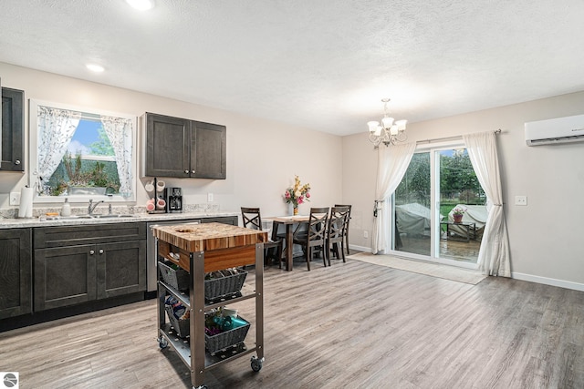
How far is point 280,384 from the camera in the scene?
1810 mm

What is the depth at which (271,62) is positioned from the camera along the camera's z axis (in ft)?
9.59

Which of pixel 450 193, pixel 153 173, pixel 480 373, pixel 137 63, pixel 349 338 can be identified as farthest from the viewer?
pixel 450 193

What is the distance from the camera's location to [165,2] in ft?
6.59

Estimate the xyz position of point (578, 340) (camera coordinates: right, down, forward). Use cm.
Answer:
(239, 122, 238)

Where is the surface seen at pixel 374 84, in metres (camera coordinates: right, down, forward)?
(1.01, -1.35, 3.47)

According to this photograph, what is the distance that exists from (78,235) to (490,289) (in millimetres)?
4823

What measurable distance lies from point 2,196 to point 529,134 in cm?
641

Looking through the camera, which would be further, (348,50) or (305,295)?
(305,295)

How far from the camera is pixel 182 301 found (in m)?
1.79

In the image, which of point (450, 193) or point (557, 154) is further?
point (450, 193)

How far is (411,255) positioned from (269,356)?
4.15 metres

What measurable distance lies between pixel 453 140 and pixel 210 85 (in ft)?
13.1

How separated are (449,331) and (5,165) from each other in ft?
14.7

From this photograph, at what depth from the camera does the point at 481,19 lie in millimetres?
2186

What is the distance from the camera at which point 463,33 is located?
7.77ft

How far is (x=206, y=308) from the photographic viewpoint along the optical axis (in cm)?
169

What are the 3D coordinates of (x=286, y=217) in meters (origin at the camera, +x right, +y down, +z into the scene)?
(-0.11, 0.41, 5.13)

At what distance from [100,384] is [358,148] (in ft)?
18.5

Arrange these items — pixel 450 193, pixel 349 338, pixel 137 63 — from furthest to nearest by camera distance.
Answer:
pixel 450 193, pixel 137 63, pixel 349 338

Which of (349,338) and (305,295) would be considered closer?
(349,338)

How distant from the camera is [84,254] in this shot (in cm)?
281

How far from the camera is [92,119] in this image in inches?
135
